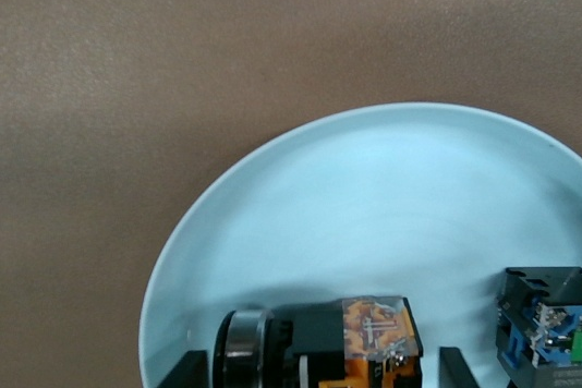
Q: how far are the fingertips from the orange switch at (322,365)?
4 centimetres
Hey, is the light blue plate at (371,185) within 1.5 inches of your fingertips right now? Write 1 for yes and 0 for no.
0
